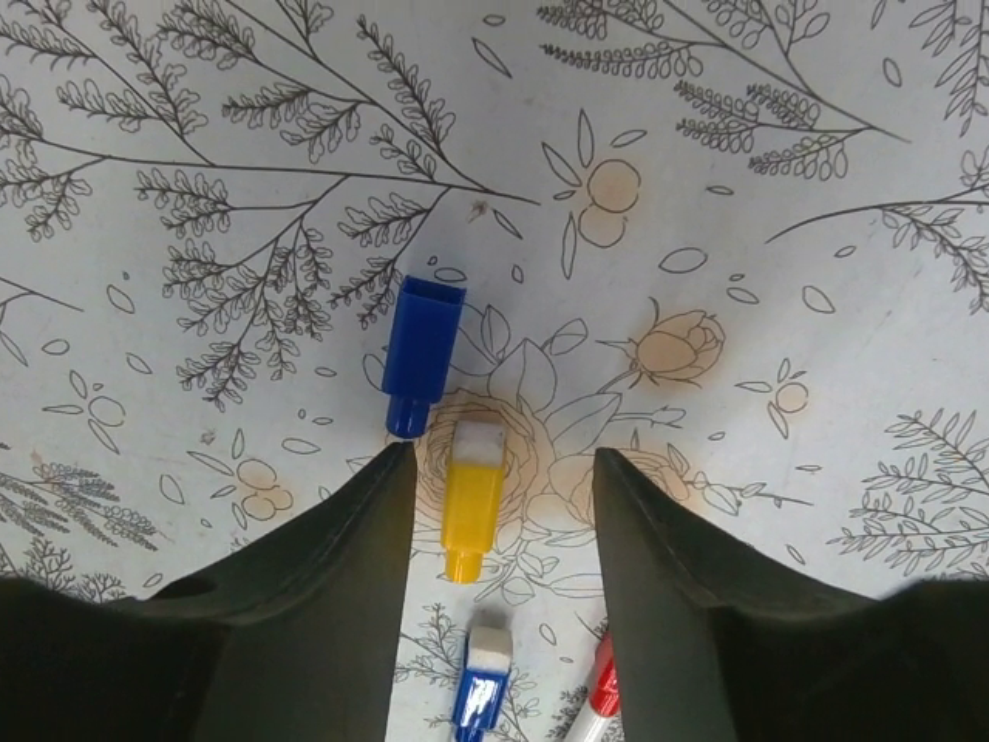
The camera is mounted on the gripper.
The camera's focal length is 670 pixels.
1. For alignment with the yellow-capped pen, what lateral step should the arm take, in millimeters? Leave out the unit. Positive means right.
-7
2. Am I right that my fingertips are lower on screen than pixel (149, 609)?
no
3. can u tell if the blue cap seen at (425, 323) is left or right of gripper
left
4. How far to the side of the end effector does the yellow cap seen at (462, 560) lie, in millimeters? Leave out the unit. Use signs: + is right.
-11
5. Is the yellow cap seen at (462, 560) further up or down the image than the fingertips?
down
